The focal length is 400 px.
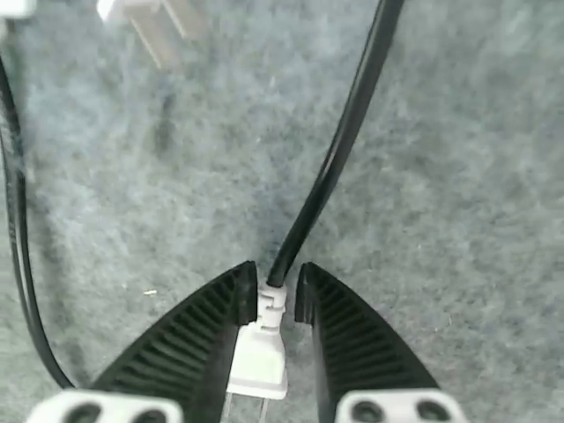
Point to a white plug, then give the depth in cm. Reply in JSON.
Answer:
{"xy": [257, 357], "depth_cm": 12.7}

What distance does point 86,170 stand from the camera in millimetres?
115

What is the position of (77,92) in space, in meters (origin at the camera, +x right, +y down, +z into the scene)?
(-0.057, -0.032, 0.107)

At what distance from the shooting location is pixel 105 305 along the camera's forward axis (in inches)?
5.27

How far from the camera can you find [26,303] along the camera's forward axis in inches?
5.02

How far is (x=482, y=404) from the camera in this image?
15.1cm

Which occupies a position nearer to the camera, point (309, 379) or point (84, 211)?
point (84, 211)

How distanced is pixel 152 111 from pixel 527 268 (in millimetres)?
123

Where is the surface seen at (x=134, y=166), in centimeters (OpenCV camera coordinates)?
(-4.5, -1.3, 11.5)

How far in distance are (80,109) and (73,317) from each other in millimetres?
71

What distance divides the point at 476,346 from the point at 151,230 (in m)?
0.117

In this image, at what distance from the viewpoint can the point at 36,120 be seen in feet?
0.359

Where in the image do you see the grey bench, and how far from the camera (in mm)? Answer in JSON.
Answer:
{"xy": [458, 176], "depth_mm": 116}

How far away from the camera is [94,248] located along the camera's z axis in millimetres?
125

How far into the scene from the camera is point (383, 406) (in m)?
0.075

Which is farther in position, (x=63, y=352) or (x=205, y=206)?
(x=63, y=352)

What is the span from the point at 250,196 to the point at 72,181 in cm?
5.2

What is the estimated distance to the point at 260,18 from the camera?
100 mm

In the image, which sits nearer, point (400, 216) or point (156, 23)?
point (156, 23)
